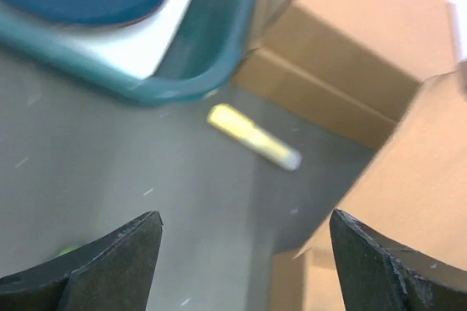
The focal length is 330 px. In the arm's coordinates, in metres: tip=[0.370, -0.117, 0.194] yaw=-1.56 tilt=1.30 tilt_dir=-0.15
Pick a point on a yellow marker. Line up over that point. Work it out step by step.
Yellow marker: at (223, 116)
Where the gripper would land: (148, 262)
Error right in the image ≈ 0.059 m
Error up in the image ≈ 0.156 m
Image right, in the arm's axes = (cos(yaw), sin(yaw)) = (cos(-1.56), sin(-1.56)) = (0.011, -1.000)
Image up, in the arm's axes = (-sin(yaw), cos(yaw)) = (1.000, 0.011)
Move = error right × image right + error up × image up = 0.059 × (0.011, -1.000) + 0.156 × (1.000, 0.011) = (0.157, -0.057) m
New position = tip + move = (0.370, -0.117) + (0.157, -0.057) = (0.527, -0.174) m
Length of the move = √(0.157² + (-0.057)²) = 0.167 m
Lined up already (within 0.02 m)? 0.167 ≥ 0.02, so no
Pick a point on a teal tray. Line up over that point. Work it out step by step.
Teal tray: at (223, 7)
Where the gripper would land: (148, 262)
Error right in the image ≈ 0.034 m
Error up in the image ≈ 0.258 m
Image right, in the arm's axes = (cos(yaw), sin(yaw)) = (cos(-1.56), sin(-1.56)) = (0.011, -1.000)
Image up, in the arm's axes = (-sin(yaw), cos(yaw)) = (1.000, 0.011)
Move = error right × image right + error up × image up = 0.034 × (0.011, -1.000) + 0.258 × (1.000, 0.011) = (0.258, -0.031) m
New position = tip + move = (0.370, -0.117) + (0.258, -0.031) = (0.628, -0.148) m
Length of the move = √(0.258² + (-0.031)²) = 0.260 m
Lined up already (within 0.02 m)? 0.260 ≥ 0.02, so no
